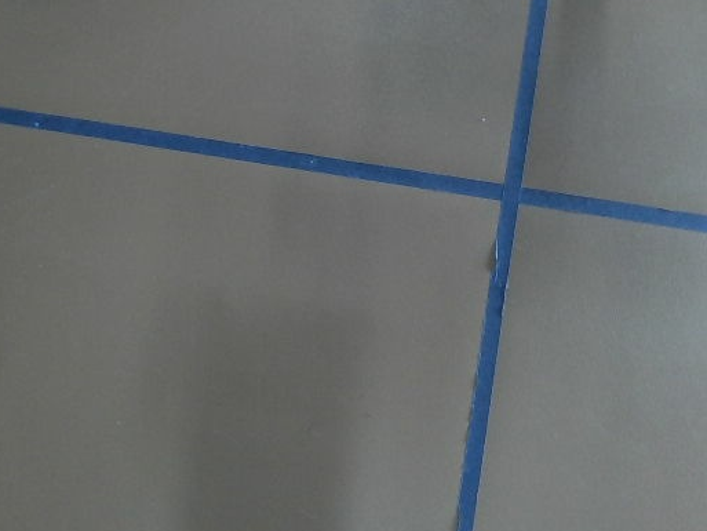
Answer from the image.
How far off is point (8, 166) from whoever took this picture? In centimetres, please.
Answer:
38.6
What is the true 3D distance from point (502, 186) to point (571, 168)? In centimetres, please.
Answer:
4.2
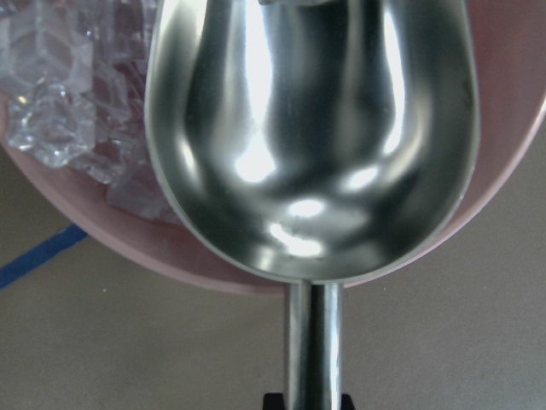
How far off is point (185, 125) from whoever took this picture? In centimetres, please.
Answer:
12.4
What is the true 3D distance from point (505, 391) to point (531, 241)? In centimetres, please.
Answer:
10.5
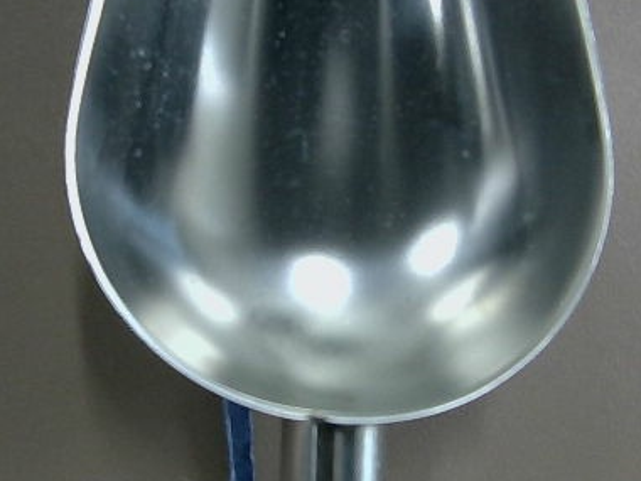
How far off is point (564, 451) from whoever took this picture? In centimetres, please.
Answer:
19.4
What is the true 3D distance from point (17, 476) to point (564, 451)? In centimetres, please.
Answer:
13.0
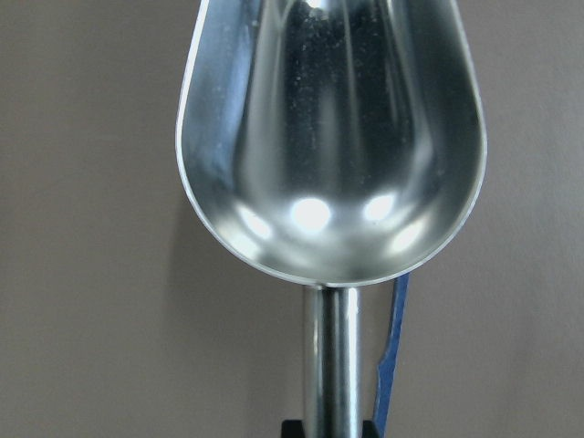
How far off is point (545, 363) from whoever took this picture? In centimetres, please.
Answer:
22.4
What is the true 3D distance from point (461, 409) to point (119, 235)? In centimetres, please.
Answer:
20.3
